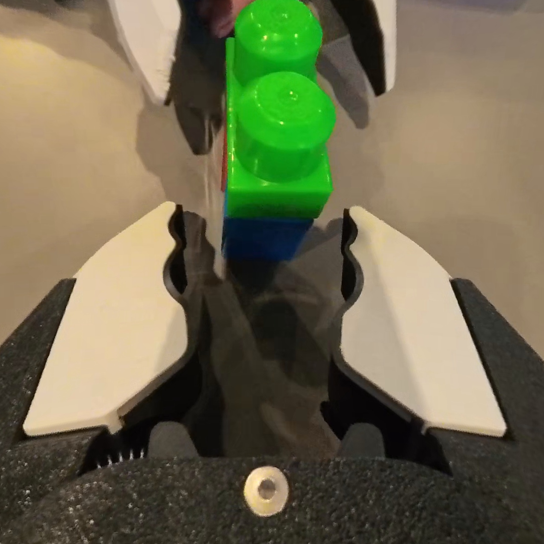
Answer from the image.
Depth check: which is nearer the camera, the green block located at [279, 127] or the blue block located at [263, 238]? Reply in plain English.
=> The green block is nearer the lens.
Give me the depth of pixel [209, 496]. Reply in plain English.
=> Approximately 51 mm.
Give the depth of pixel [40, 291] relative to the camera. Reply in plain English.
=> Looks like 142 mm.
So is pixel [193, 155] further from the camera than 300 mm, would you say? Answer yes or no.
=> no
